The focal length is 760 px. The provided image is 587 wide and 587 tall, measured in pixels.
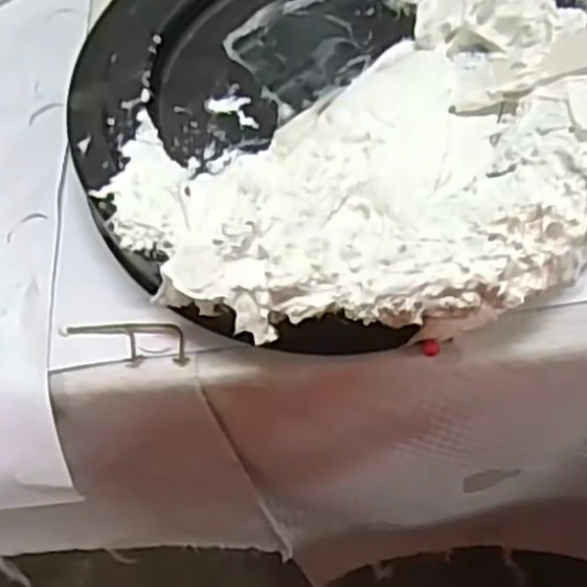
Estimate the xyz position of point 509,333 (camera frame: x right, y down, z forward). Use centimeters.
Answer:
(10.4, 1.9, 35.6)

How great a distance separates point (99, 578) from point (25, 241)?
30.14 inches

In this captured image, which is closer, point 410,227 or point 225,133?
point 410,227

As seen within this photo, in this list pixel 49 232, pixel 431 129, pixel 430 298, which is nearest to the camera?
pixel 430 298

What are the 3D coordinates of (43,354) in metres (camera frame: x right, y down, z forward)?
(-0.122, 0.031, 0.390)

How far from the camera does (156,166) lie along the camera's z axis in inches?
15.27

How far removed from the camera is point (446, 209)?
1.150 ft

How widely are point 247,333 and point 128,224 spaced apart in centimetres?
8.0

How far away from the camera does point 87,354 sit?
388mm

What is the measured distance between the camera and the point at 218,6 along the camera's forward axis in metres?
0.458

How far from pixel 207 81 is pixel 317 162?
10.1cm

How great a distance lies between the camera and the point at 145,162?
0.391 metres

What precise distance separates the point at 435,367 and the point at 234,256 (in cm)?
10.8

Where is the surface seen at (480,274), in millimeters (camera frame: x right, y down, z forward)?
(82, -8, 326)

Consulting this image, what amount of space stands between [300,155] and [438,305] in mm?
105

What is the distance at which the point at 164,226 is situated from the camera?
14.42 inches

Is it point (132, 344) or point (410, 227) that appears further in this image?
point (132, 344)

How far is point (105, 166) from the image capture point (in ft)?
1.289

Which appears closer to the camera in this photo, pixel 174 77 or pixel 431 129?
pixel 431 129

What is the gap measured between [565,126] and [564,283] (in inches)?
2.94

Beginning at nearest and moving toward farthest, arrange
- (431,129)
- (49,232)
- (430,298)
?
(430,298)
(431,129)
(49,232)

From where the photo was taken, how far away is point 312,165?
372 mm

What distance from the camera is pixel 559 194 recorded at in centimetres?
33.9
